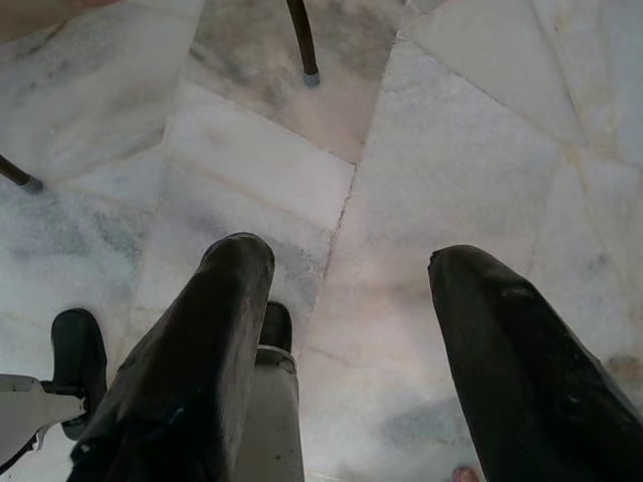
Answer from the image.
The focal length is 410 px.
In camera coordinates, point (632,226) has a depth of 698 millimetres.
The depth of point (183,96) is 655 millimetres.
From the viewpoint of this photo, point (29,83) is 644 millimetres away.
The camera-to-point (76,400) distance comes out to 547 millimetres.
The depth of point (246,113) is 660 millimetres.
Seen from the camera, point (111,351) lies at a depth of 635 millimetres.
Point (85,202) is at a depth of 639 millimetres.
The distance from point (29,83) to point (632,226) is 1044 millimetres.
